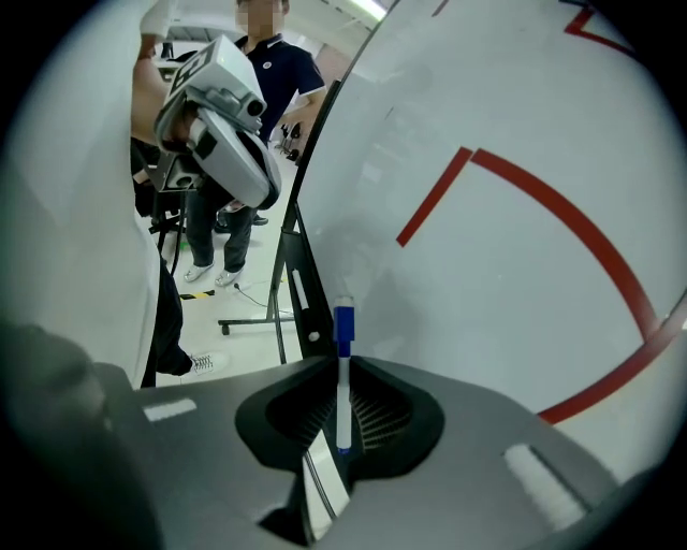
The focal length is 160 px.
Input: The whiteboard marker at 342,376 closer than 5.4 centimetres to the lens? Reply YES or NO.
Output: NO
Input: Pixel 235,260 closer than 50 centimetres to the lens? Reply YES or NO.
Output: NO
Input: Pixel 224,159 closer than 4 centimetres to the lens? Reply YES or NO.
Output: NO
